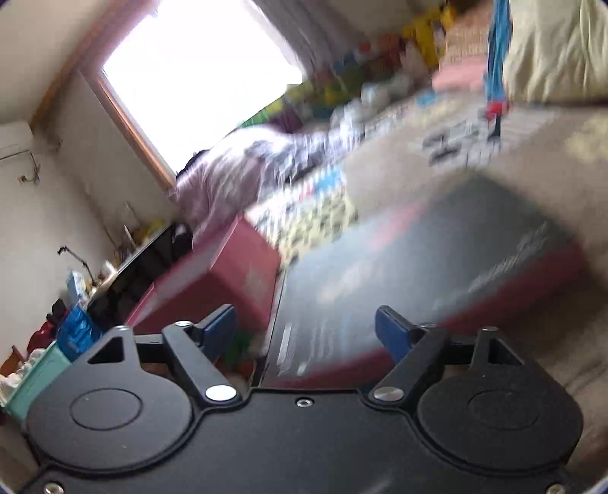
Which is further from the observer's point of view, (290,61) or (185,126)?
(185,126)

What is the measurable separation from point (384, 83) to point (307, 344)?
69.07 inches

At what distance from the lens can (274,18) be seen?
1344mm

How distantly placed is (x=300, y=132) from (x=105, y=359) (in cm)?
180.6

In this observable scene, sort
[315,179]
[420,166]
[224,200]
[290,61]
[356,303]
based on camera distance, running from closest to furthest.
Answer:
[356,303] < [420,166] < [315,179] < [224,200] < [290,61]

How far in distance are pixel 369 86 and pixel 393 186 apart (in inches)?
50.49

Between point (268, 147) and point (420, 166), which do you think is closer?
point (420, 166)

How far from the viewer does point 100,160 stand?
72.50 inches

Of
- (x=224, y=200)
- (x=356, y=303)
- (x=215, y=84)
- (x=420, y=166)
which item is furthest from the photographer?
(x=215, y=84)

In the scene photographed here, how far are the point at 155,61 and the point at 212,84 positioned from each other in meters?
0.562

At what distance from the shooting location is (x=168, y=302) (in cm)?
33.9

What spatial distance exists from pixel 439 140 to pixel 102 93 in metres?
2.424

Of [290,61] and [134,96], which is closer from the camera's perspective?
[290,61]

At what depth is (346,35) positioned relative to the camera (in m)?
1.436

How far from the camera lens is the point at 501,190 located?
224mm

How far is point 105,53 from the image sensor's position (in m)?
1.480

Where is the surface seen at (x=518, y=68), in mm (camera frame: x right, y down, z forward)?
(379, -317, 320)

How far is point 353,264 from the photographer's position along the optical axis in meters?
0.297

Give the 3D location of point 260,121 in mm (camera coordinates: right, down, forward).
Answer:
(-295, -804, 1699)

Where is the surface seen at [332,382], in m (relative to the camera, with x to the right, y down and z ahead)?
(0.020, 0.103, 0.195)

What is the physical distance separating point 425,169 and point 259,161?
1.040 meters

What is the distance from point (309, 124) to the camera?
1.731m

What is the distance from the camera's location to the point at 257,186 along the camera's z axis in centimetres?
131.8
